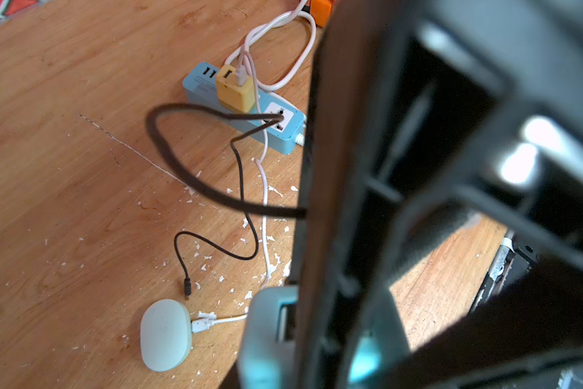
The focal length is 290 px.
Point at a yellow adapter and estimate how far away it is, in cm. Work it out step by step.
Position in the image: (235, 91)
Edges: (217, 88), (254, 88)
Span in pixels = 254 - 217 = 37 px
Actual span ≈ 4.4 cm
Distance from the camera = focal length × actual span / span in pixels = 290 × 4.4 / 37 = 34.5 cm
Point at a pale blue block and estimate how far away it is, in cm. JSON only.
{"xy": [266, 352], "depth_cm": 6.8}
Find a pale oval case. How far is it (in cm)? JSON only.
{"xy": [164, 334], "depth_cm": 27.0}
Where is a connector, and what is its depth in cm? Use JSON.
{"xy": [202, 322], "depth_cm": 29.3}
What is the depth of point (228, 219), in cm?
34.6
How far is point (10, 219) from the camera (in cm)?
31.0
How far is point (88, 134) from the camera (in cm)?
35.9
